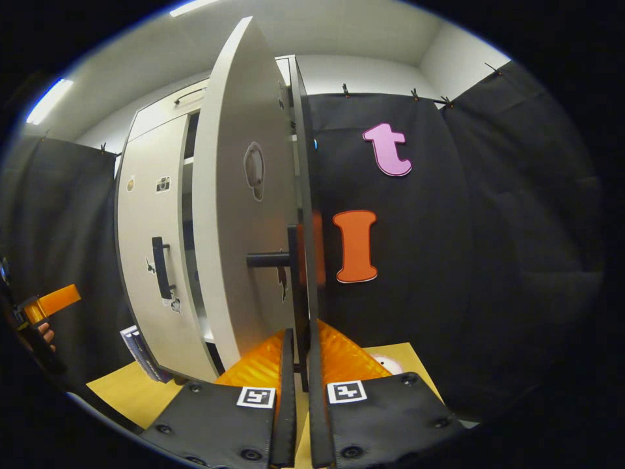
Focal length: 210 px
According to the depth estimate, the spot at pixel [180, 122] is 7.6 inches from the camera.
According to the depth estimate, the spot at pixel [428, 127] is 23.3 inches from the camera.
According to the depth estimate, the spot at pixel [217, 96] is 3.0 inches from the camera.
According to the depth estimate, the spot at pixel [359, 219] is 23.0 inches from the camera.
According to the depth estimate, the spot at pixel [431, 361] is 23.2 inches from the camera.
